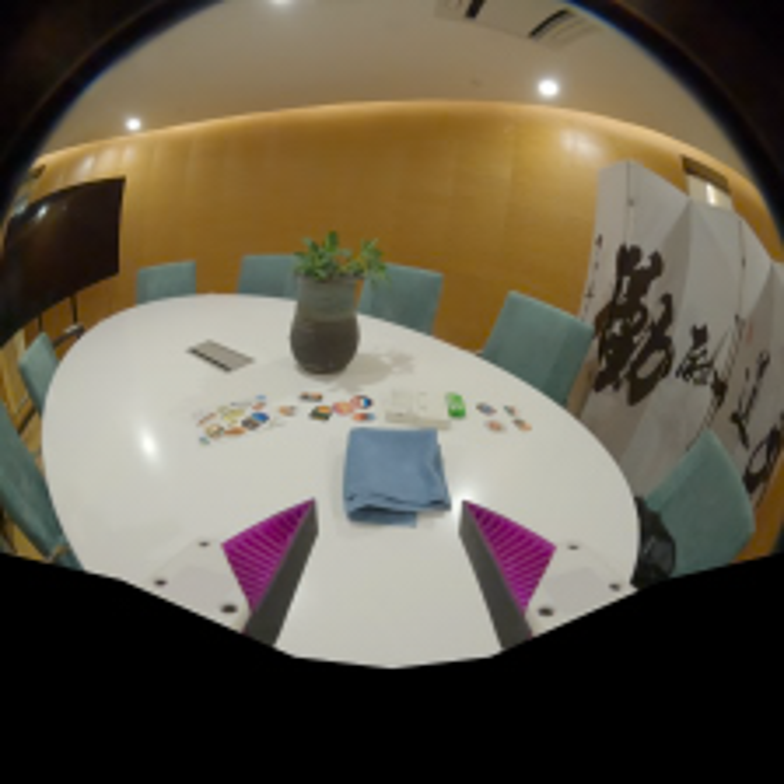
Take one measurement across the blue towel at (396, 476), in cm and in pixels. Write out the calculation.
Physical span ≈ 17.0 cm
Edge pixels: (344, 476), (442, 476)
Span in the image = 442 − 344 = 98 px
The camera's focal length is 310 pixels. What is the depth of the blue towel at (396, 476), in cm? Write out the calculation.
Distance = focal length × physical span / span in the image = 310 × 17.0 / 98 = 53.8 cm
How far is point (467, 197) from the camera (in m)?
2.308
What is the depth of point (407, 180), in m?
2.443
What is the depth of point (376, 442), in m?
0.568
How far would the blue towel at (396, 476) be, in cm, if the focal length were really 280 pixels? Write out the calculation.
Distance = focal length × physical span / span in the image = 280 × 17.0 / 98 = 48.6 cm
